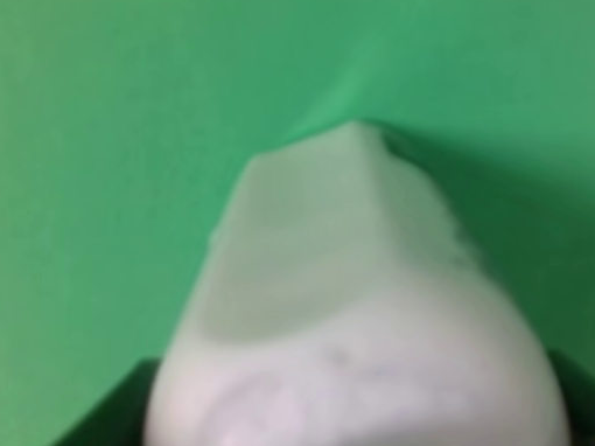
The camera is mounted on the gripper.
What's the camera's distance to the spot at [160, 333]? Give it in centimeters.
21.2 centimeters.
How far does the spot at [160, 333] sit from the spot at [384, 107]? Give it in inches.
3.6 inches.
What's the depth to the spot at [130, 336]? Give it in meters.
0.212 meters.
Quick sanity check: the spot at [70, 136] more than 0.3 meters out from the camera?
No.
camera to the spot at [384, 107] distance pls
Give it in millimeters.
188 millimeters.
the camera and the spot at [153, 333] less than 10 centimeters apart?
No.
